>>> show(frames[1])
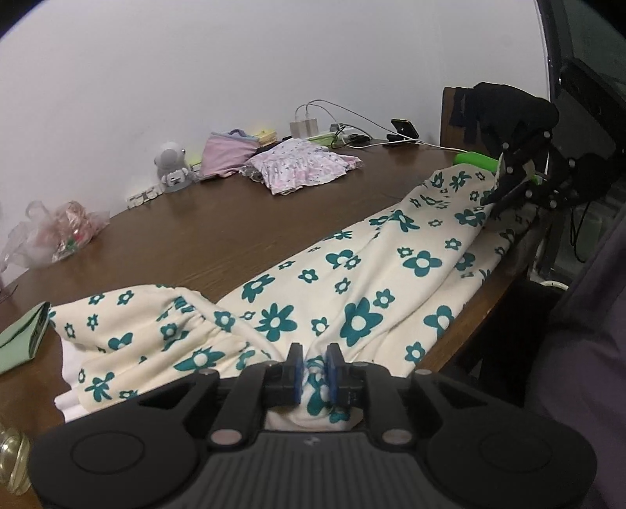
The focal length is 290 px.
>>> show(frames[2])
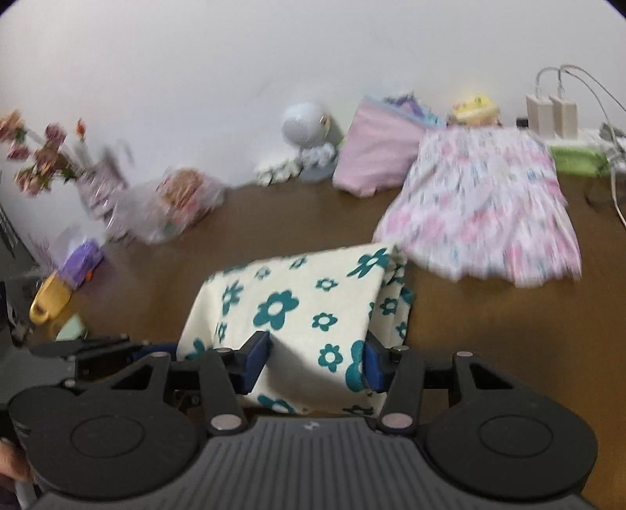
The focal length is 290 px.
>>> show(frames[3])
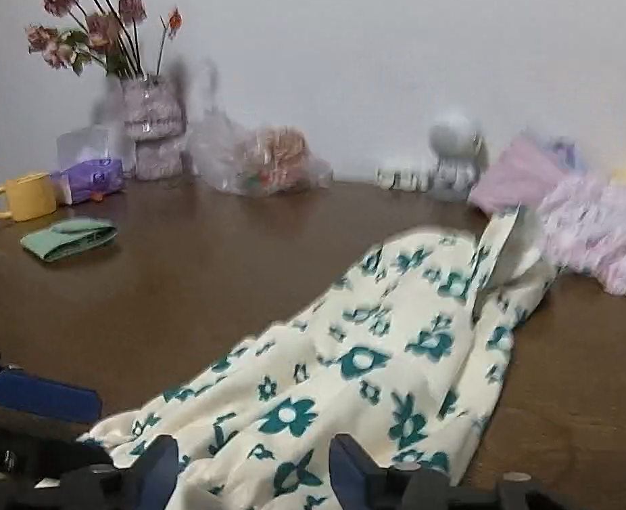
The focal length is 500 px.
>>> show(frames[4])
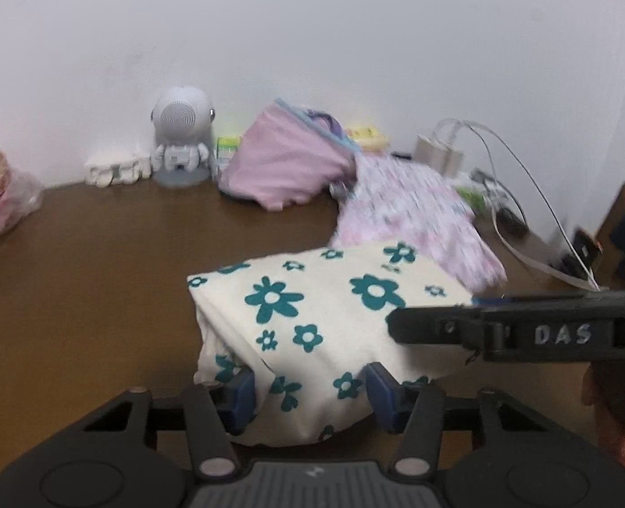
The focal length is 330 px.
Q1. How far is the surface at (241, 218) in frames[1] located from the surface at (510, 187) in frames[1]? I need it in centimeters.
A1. roughly 35.9 cm

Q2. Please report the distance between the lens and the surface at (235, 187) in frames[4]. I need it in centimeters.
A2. roughly 37.6 cm

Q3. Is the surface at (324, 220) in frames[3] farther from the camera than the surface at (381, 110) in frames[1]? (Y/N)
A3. N

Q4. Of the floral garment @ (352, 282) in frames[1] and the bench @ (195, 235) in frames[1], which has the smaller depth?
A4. the floral garment

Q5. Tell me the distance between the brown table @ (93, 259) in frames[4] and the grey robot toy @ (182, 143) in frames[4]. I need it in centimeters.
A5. roughly 20.3 cm

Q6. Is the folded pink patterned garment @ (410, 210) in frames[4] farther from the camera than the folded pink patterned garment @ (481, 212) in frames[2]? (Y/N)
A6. Y

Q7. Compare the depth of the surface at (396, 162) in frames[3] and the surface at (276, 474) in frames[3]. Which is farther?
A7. the surface at (396, 162) in frames[3]

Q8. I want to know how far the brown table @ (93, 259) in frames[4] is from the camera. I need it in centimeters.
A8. roughly 26.6 cm

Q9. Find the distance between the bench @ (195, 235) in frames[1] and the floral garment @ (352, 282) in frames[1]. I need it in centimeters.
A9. roughly 30.4 cm

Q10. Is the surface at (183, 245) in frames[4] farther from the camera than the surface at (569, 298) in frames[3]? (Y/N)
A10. N

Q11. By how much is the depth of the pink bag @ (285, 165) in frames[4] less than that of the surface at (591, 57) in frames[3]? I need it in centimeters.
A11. 22.5 cm

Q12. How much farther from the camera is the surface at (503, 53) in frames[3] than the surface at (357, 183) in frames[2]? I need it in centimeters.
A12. 32.1 cm

